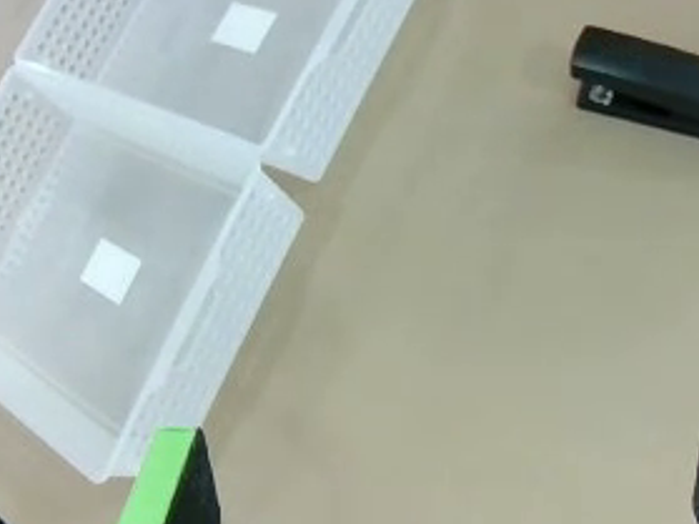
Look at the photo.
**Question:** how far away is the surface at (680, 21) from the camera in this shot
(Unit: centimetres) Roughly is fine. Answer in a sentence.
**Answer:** Measured from the camera, the surface at (680, 21) is 51 cm away.

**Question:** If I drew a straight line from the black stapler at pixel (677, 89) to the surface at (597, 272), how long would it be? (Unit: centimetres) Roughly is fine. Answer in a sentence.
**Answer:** In the real scene, the black stapler at pixel (677, 89) and the surface at (597, 272) are separated by 11 cm, point to point.

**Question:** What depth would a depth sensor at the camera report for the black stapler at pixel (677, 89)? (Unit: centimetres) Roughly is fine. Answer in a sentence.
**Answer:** Looking through the camera, the black stapler at pixel (677, 89) is about 45 cm away.

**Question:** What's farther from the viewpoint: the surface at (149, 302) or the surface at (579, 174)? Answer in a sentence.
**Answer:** Of the surface at (149, 302) and the surface at (579, 174), the more remote from the camera is the surface at (149, 302).

